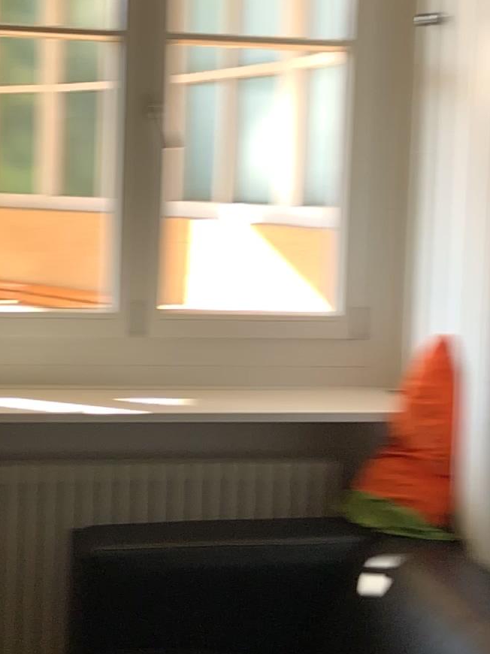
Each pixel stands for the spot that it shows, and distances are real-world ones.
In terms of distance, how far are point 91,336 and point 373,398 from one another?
754 millimetres

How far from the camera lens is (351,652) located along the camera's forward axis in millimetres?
2600

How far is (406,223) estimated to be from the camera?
3.24m

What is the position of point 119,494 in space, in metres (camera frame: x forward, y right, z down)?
(3.06, -0.32, 0.43)

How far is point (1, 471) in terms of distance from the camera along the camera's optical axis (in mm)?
3001

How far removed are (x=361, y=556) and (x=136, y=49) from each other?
1.37 meters

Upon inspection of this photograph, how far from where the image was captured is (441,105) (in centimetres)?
303

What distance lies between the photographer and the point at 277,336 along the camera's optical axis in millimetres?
3315

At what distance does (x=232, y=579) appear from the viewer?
268 centimetres

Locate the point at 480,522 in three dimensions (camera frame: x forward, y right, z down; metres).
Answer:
(2.78, 0.53, 0.44)

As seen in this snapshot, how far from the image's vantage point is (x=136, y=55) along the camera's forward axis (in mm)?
3044

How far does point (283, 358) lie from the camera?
3.29 metres

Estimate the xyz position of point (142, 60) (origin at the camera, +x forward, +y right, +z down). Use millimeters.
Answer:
(3042, -262, -683)

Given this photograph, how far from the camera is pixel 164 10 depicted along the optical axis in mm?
3051
